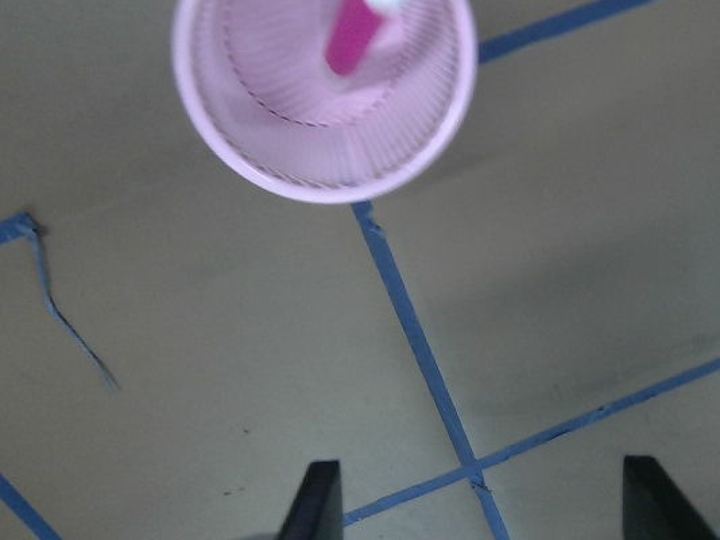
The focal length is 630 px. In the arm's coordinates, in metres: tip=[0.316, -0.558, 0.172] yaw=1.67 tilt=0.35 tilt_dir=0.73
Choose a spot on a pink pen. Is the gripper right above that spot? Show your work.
Pink pen: at (356, 26)
Where the gripper would land: (381, 241)
Gap right in the image ~ -0.011 m
Gap up in the image ~ 0.108 m
Image right, in the arm's axes = (cos(yaw), sin(yaw)) = (cos(1.67), sin(1.67)) = (-0.099, 0.995)
Image up, in the arm's axes = (-sin(yaw), cos(yaw)) = (-0.995, -0.099)
Move = gap right * image right + gap up * image up = -0.011 * (-0.099, 0.995) + 0.108 * (-0.995, -0.099) = (-0.106, -0.022) m
New position = tip + move = (0.316, -0.558) + (-0.106, -0.022) = (0.210, -0.580) m
Distance to move = sqrt((-0.106)**2 + (-0.022)**2) = 0.108 m
Lined up (within 0.02 m)? 0.108 >= 0.02, so no
